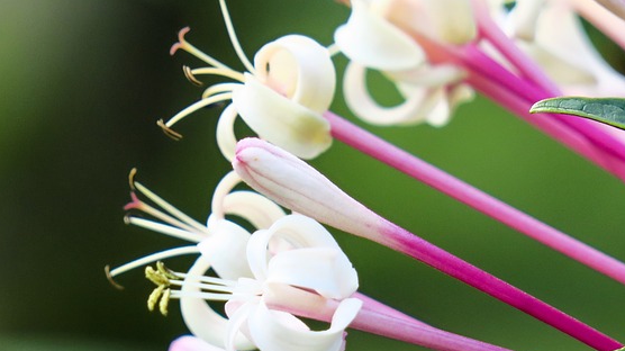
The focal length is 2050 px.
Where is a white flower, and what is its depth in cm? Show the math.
Pixel: (252, 282)
Endpoints: (134, 199), (344, 345)
Span in pixels = √((344 − 134)² + (345 − 199)²) = 256 px
True span ≈ 2.4 cm
Distance = focal length × true span ÷ span in pixels = 2050 × 2.4 ÷ 256 = 19.2 cm
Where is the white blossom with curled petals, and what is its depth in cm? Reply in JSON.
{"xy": [408, 21], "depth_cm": 21.9}
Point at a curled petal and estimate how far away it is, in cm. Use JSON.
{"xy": [289, 345], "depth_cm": 19.2}
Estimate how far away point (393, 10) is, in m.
0.218
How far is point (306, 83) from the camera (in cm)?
20.6
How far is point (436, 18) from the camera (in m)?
0.213
